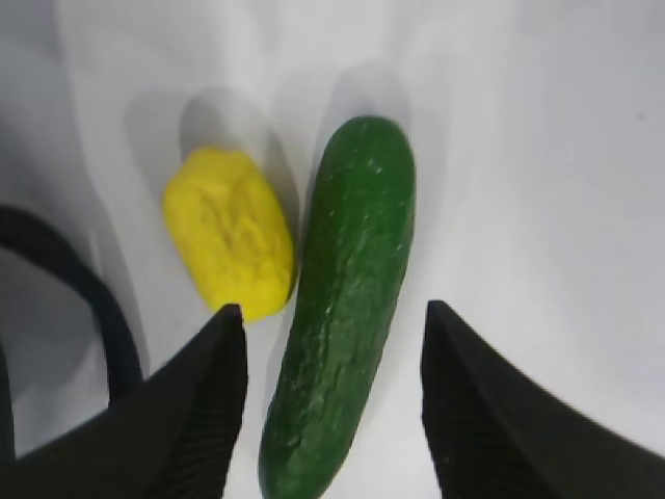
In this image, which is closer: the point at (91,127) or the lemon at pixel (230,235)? the lemon at pixel (230,235)
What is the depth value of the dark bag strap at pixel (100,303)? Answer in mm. ~240 millimetres
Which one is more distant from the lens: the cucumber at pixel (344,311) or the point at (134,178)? the point at (134,178)
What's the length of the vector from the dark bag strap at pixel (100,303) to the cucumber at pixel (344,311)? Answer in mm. ~127 millimetres
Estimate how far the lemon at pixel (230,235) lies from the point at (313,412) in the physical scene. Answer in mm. ~74 millimetres
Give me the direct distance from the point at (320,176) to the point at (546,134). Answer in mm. ~91 millimetres
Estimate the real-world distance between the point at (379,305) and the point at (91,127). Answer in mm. ~147 millimetres
